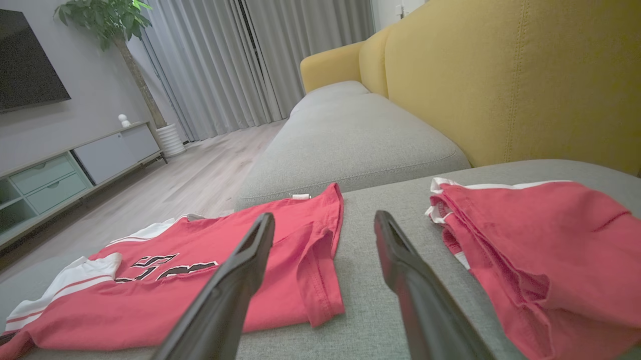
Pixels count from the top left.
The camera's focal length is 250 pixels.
Estimate the true distance between the point at 550,241 and the point at 100,125. Measure in centimeters. Number only.

337

The point at 550,241 is how far from the camera in centimeters? Number only.

16

which one is more distant the point at 63,237 or the point at 282,100

point at 282,100

